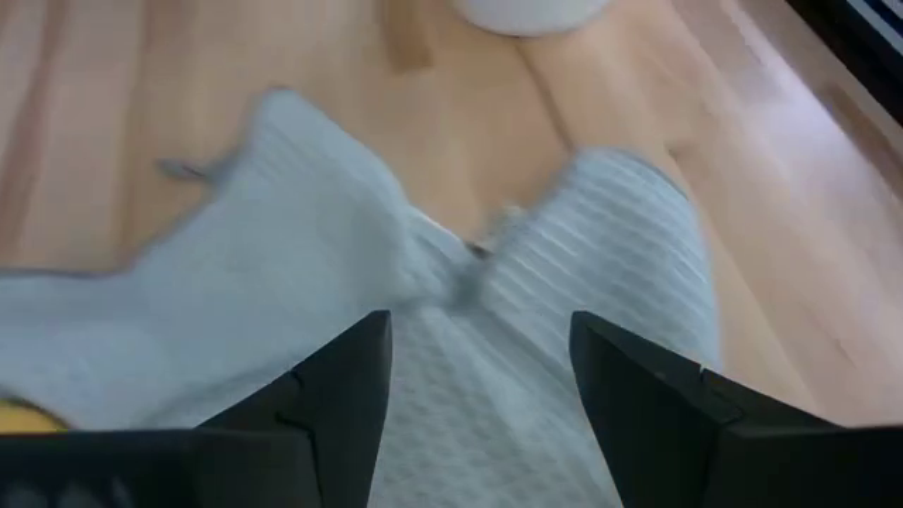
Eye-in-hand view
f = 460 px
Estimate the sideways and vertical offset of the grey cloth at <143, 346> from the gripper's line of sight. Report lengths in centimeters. 12.6 centimetres left and 3.8 centimetres down.
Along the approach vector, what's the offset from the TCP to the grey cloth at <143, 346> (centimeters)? 5.2 centimetres.
